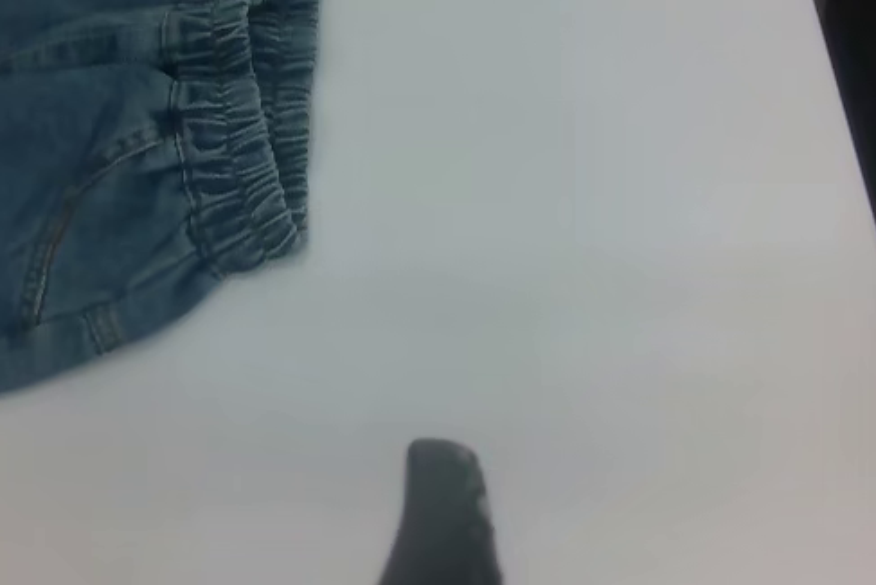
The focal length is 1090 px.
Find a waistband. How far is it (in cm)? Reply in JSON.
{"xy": [240, 123], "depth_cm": 51.0}
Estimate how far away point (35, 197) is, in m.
0.508
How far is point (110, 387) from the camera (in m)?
0.456
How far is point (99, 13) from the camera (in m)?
0.567
